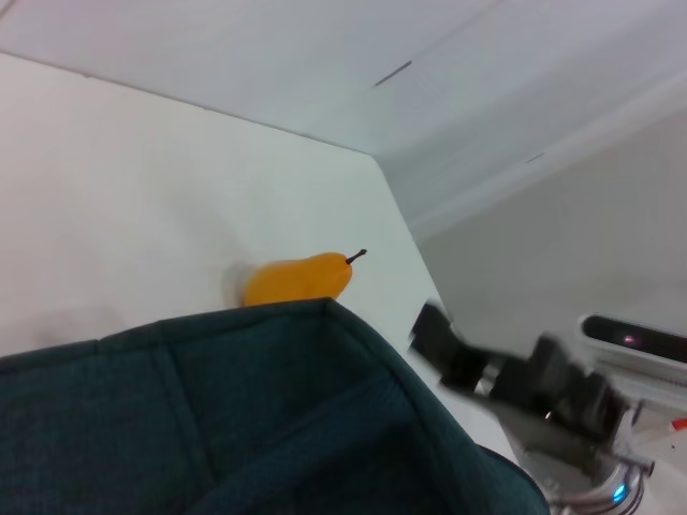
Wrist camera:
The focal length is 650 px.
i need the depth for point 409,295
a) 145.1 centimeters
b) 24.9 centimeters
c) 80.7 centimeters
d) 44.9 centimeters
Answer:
c
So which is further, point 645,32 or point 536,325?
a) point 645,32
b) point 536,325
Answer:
b
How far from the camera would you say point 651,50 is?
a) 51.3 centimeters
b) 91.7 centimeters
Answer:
b
